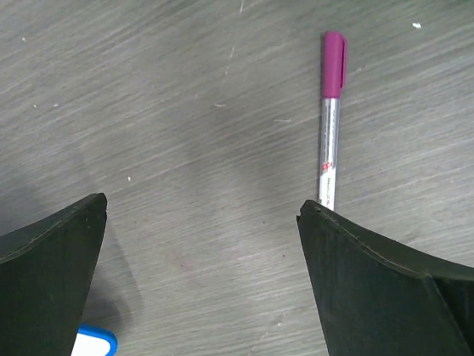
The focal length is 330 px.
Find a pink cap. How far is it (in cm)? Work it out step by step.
Position in the image: (335, 48)
Edge pixels: (333, 98), (335, 33)
Span in pixels = sqrt((335 - 333)^2 + (98 - 33)^2) = 65 px
Physical span ≈ 4.2 cm
Distance from the camera = focal length * physical span / span in pixels = 330 * 4.2 / 65 = 21.3 cm
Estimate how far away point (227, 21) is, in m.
0.240
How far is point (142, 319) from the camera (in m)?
0.286
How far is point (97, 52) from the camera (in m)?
0.268
